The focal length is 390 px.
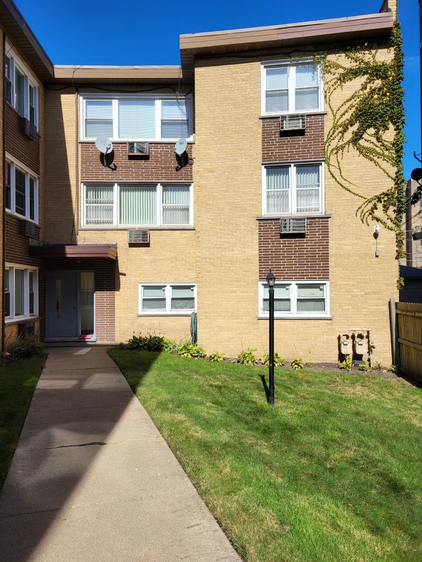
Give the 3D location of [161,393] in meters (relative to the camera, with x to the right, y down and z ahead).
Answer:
(-0.87, 1.98, 6.88)

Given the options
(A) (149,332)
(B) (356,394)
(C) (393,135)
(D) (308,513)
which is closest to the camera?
(D) (308,513)

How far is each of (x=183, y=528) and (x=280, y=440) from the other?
2392 millimetres

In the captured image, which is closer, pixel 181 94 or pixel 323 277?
pixel 323 277

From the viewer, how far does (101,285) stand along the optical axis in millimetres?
12383

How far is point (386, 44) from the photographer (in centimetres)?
1030

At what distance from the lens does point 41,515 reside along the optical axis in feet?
11.4

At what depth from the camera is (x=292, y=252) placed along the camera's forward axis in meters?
10.8

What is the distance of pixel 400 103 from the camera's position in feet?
33.5

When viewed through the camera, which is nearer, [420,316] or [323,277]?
[420,316]

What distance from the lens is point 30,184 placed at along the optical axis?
38.9 ft

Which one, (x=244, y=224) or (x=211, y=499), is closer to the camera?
(x=211, y=499)

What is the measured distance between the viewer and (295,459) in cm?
476

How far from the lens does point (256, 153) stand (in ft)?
35.9

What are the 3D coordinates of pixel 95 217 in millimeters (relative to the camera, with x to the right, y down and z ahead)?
(-3711, -2054, 12609)

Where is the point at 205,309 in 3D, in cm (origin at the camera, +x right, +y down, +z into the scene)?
(-16, 80, 1086)

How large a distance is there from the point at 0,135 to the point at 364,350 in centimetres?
1066

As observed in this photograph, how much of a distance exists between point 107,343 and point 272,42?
32.3ft

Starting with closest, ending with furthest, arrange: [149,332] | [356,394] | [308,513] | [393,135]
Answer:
[308,513] → [356,394] → [393,135] → [149,332]

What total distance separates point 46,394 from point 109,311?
18.4 feet

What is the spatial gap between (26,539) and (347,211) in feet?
32.3

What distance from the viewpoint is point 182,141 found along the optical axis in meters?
12.1

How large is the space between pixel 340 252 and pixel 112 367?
6552mm
